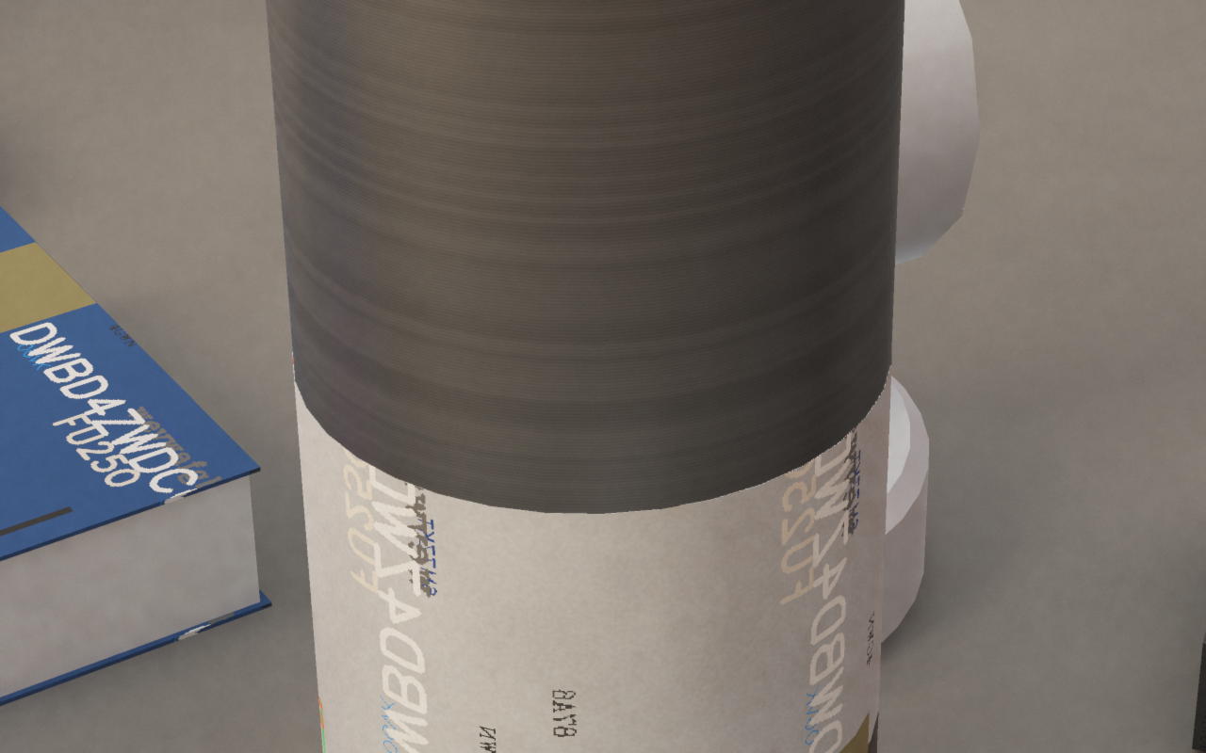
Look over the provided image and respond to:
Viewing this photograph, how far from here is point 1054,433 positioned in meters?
0.74

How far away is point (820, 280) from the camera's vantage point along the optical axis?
0.44 meters

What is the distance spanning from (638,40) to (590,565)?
80 mm

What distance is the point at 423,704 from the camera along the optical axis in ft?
1.54

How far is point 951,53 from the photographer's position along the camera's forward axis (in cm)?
61.9

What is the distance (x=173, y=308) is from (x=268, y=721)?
0.545 ft

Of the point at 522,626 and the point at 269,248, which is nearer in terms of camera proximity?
the point at 522,626

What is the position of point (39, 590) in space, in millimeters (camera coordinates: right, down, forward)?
(-113, 43, 655)

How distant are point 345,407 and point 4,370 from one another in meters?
0.27

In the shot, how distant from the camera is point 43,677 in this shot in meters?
0.67

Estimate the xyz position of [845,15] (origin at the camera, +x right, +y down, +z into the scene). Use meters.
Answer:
(0.031, -0.047, 0.421)

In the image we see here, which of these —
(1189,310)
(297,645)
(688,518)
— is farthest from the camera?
(1189,310)

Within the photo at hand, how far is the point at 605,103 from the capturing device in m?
0.41

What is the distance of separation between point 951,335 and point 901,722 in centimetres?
14.9

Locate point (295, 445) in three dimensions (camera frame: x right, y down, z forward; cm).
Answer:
(-7.0, 1.6, 74.0)

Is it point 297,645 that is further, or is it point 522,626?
point 297,645

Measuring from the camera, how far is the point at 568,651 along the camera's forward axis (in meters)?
0.46

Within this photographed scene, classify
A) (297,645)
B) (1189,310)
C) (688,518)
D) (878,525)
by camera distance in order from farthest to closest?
(1189,310) → (297,645) → (878,525) → (688,518)

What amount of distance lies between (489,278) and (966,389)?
0.35 metres

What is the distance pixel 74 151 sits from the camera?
2.827 feet

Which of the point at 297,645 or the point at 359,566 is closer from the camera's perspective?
the point at 359,566

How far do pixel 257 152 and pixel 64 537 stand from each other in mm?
229

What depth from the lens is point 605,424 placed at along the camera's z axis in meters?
0.44
